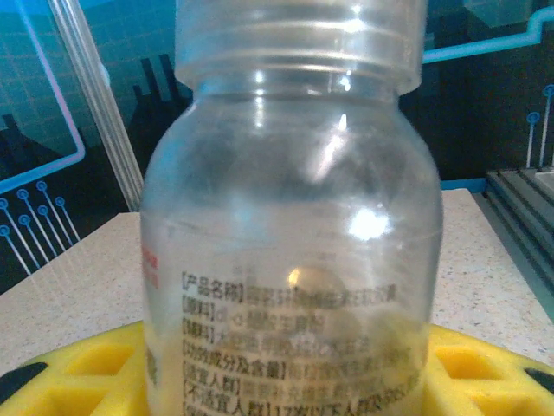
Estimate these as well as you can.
**If I'm looking through this camera, how far away is the bottle at (294, 217)? [centimetres]**
4.7 centimeters from the camera.

**Taking depth into account, what's the distance between pixel (543, 307) and the bottle at (294, 217)? [centimetres]**
~37.4 centimeters

**What distance is pixel (543, 307) from the camera at? [centimetres]**
Roughly 31.2 centimeters from the viewpoint.

**Could you estimate how far pixel (467, 246) is from the camera? [centimetres]**
The camera is 40.5 centimeters from pixel (467, 246).

**What's the distance to pixel (383, 41) from the camera position? [centimetres]**
Close to 5.1 centimeters.

**Tell me which of pixel (389, 248) and pixel (7, 296) is more distant from the lens.**
That would be pixel (7, 296).

**Could you estimate how far pixel (138, 289) is from the camera? [centimetres]**
Around 45.7 centimeters.

**At what distance from the camera does pixel (220, 166) appear? [centimetres]**
Pixel (220, 166) sits about 4.9 centimeters away.

